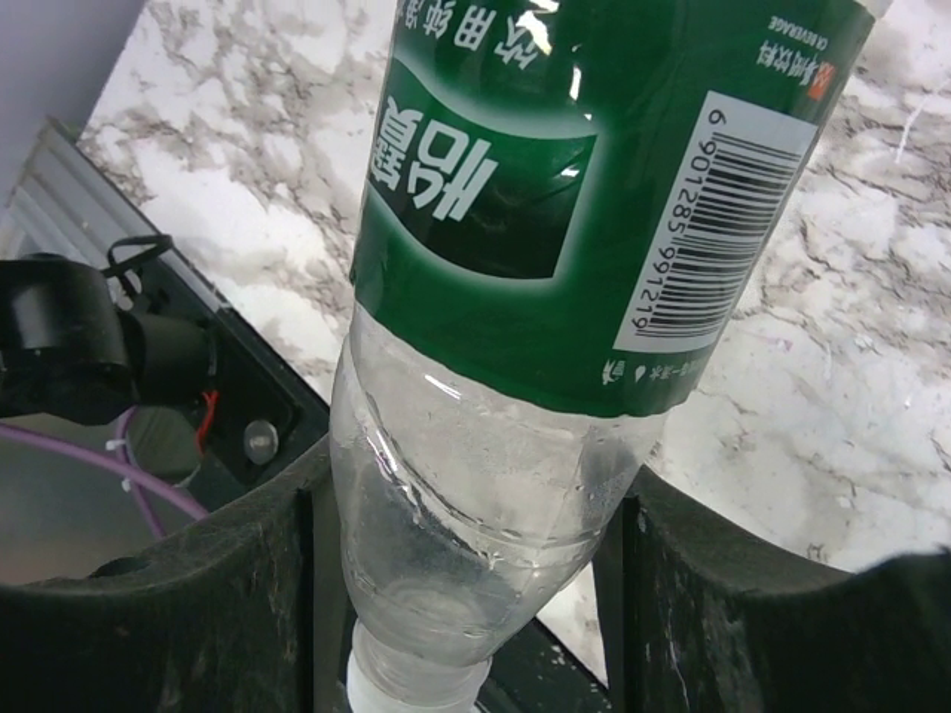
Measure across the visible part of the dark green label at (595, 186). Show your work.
Actual span: about 5.2 cm
Edges: (373, 150), (777, 217)
Apparent span = sqrt((777 - 373)^2 + (217 - 150)^2) = 410 px
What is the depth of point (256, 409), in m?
0.436
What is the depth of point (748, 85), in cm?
6.8
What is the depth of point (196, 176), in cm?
48.3
